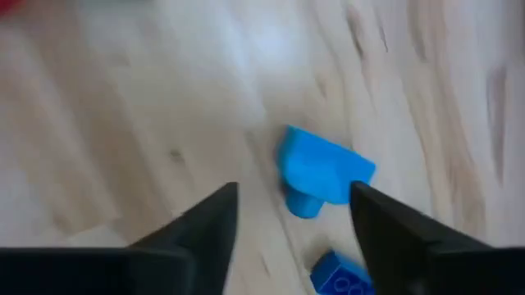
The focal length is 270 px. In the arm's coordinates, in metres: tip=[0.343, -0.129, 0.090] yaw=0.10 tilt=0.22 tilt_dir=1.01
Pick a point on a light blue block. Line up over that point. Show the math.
Light blue block: at (325, 171)
Spot straight below the gripper: (264, 151)
Offset right in the image ≈ 0.039 m
Offset up in the image ≈ -0.011 m
Image right, in the arm's axes = (cos(yaw), sin(yaw)) = (cos(0.10), sin(0.10)) = (0.995, 0.100)
Image up, in the arm's axes = (-sin(yaw), cos(yaw)) = (-0.100, 0.995)
Move = offset right × image right + offset up × image up = 0.039 × (0.995, 0.100) + (-0.011) × (-0.100, 0.995) = (0.040, -0.007) m
New position = tip + move = (0.343, -0.129) + (0.040, -0.007) = (0.383, -0.136) m
Distance to move = √(0.040² + (-0.007)²) = 0.041 m
Lined up before the move (within 0.02 m)? 0.041 ≥ 0.02, so no
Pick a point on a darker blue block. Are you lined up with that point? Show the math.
Darker blue block: at (344, 278)
Spot straight below the gripper: (264, 151)
Offset right in the image ≈ 0.063 m
Offset up in the image ≈ -0.103 m
Image right, in the arm's axes = (cos(yaw), sin(yaw)) = (cos(0.10), sin(0.10)) = (0.995, 0.100)
Image up, in the arm's axes = (-sin(yaw), cos(yaw)) = (-0.100, 0.995)
Move = offset right × image right + offset up × image up = 0.063 × (0.995, 0.100) + (-0.103) × (-0.100, 0.995) = (0.073, -0.096) m
New position = tip + move = (0.343, -0.129) + (0.073, -0.096) = (0.416, -0.225) m
Distance to move = √(0.073² + (-0.096)²) = 0.121 m
Lined up (within 0.02 m)? 0.121 ≥ 0.02, so no
